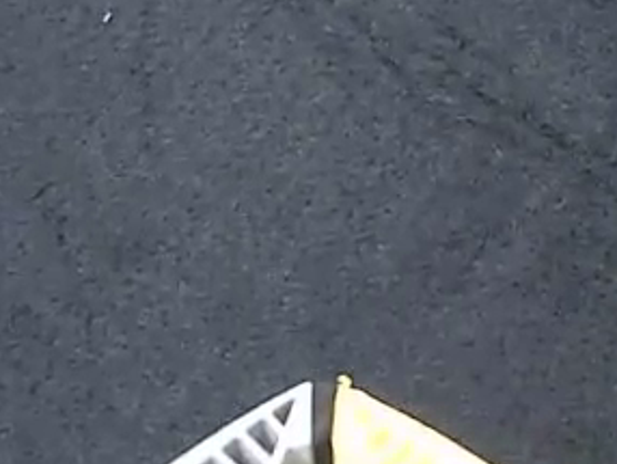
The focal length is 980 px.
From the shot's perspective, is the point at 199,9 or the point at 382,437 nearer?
the point at 382,437

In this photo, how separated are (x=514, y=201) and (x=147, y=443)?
91 millimetres

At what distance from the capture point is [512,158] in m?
0.21

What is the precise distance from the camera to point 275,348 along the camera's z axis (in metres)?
0.20

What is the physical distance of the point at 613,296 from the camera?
0.20 metres

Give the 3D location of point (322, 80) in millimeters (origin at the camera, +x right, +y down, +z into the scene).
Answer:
(3, -35, 225)

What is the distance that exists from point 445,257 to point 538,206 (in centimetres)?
2.4

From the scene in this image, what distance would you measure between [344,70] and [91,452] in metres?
0.10

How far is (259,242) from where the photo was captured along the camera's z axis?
0.687 ft

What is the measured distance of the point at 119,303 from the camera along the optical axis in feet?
0.67

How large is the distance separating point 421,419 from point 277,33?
0.10 meters

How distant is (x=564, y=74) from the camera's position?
223 millimetres

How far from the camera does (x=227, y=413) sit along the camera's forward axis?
0.637 feet

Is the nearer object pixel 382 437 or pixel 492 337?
pixel 382 437

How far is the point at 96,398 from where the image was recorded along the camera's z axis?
0.20m

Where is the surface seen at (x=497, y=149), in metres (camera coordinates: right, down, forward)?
(0.042, -0.018, 0.216)

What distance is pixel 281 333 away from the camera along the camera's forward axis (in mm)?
201

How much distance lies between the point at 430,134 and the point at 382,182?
0.052ft

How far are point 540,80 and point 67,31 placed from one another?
4.33 inches

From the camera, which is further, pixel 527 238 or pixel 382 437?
pixel 527 238

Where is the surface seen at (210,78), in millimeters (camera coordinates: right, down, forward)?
(-22, -35, 227)
